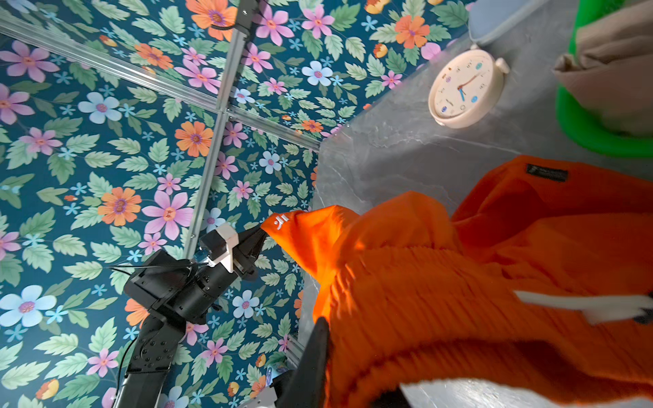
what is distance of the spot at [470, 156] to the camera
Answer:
I'd estimate 411 mm.
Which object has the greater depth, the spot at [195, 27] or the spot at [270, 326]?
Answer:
The spot at [270, 326] is further.
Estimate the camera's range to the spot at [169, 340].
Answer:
365 mm.
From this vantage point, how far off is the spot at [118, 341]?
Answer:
About 619 mm.
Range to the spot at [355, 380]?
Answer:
Looks like 66 mm.
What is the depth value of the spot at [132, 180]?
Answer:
Depth: 684 mm.
